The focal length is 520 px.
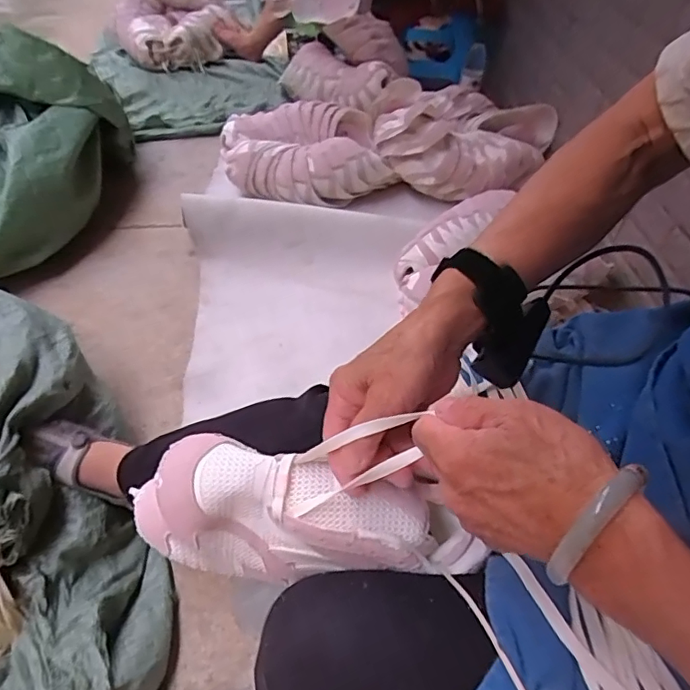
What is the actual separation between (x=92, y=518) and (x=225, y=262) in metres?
0.600

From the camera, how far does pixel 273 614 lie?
14.03 inches

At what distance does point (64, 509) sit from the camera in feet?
2.162

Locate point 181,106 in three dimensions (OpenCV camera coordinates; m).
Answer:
(-0.541, -0.789, 1.734)

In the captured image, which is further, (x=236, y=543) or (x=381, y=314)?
(x=381, y=314)

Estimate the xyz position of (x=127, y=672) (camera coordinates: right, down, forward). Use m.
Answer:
(-0.238, 0.360, 0.575)

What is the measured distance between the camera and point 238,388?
91.5cm

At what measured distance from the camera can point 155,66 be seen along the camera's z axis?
1.940 meters

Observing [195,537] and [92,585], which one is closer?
[195,537]

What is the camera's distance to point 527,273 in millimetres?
364

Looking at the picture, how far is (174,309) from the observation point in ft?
3.491

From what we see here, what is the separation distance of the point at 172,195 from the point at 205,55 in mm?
953

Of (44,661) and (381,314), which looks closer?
(44,661)

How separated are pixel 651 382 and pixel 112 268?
1.061 meters

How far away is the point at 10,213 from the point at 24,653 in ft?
2.695

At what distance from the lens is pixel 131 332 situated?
1010mm

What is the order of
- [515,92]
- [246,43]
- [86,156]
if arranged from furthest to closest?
[246,43] > [515,92] > [86,156]

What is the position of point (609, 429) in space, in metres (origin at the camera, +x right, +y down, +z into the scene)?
(0.193, 0.062, 0.384)

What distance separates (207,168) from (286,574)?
4.269 ft

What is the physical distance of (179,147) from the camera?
153.4 cm

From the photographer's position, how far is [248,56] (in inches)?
76.96

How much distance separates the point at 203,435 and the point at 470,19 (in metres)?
1.752

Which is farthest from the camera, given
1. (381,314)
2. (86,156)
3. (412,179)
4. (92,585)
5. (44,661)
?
(412,179)
